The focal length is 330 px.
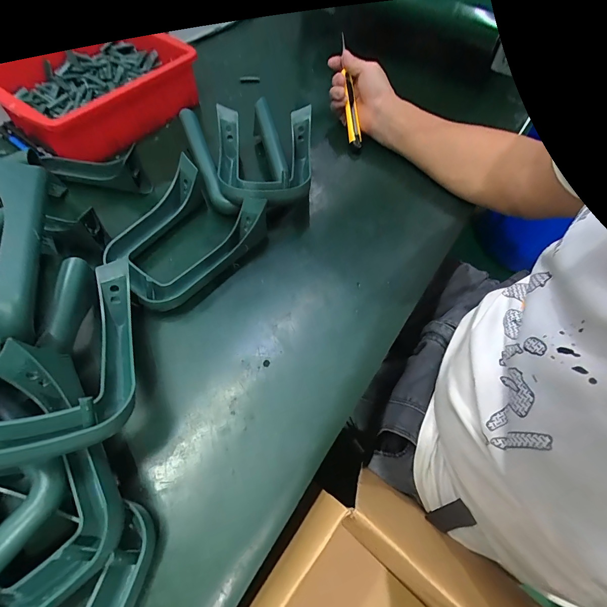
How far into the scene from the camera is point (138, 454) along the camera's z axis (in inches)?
11.14

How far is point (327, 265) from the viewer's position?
40.0cm

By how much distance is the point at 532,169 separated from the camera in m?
0.38

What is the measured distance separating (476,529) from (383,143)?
514mm

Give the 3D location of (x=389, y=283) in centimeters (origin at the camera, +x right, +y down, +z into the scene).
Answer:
(9.9, -2.4, 37.7)

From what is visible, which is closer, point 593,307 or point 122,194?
point 593,307

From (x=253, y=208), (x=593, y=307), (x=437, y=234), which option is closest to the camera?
(x=593, y=307)

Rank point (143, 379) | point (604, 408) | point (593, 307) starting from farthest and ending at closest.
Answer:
point (143, 379) > point (593, 307) > point (604, 408)

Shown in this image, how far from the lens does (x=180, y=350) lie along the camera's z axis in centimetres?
33.5

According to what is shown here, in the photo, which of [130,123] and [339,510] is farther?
[130,123]

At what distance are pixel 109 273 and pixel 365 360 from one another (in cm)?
26.2

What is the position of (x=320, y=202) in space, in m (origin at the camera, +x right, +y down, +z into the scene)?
(0.024, -0.136, 0.442)

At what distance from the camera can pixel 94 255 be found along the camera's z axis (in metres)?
0.37

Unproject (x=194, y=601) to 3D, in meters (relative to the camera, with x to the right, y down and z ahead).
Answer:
(-0.079, 0.217, 0.238)

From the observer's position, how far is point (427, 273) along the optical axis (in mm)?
389

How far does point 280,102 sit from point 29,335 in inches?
26.68

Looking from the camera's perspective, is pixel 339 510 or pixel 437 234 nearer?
pixel 339 510

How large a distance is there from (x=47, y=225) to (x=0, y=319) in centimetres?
16.8

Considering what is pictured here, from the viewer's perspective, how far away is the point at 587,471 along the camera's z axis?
0.581ft

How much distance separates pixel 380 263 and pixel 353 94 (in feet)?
0.95

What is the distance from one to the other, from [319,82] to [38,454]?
72.8cm

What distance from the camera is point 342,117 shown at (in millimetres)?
512

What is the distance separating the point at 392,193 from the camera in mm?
467
